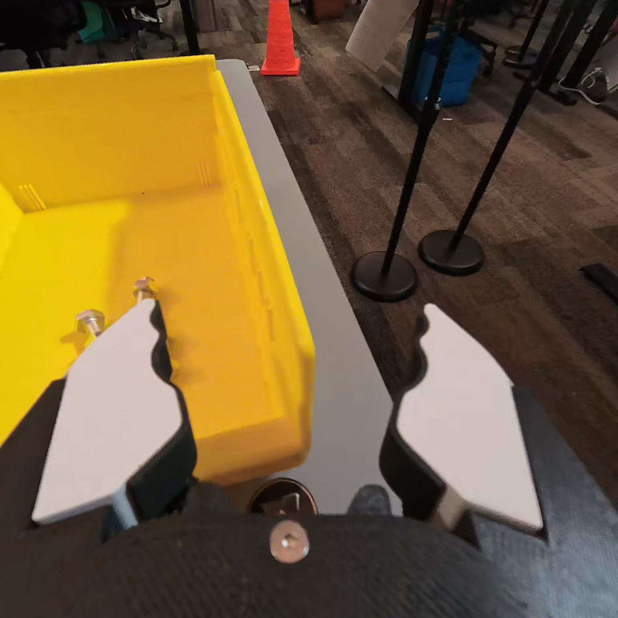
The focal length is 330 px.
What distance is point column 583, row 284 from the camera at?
Roughly 1.250 metres.
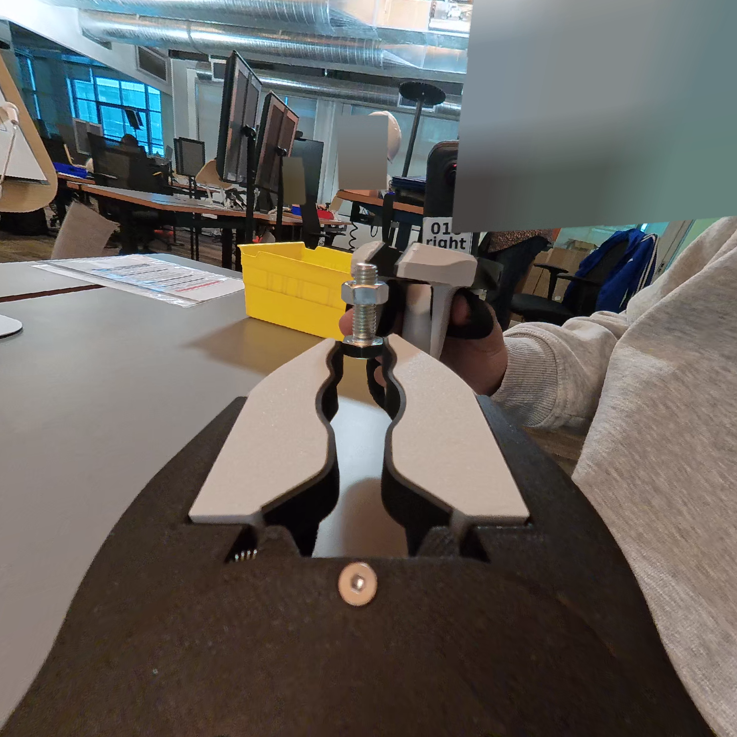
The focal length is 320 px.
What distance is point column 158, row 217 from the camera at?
Roughly 2.159 metres.
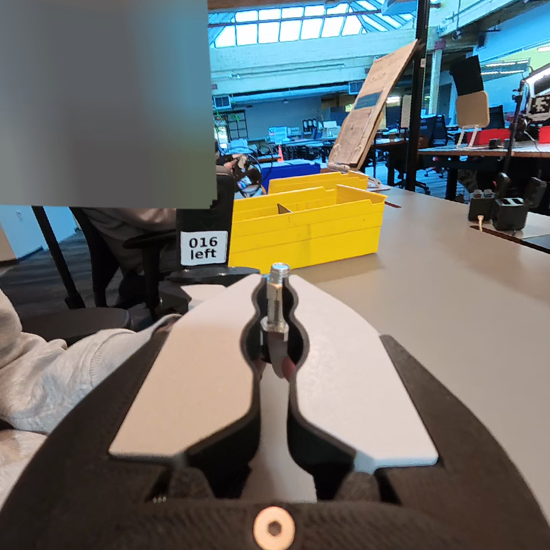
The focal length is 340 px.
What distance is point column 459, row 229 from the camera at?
Roughly 0.720 metres.
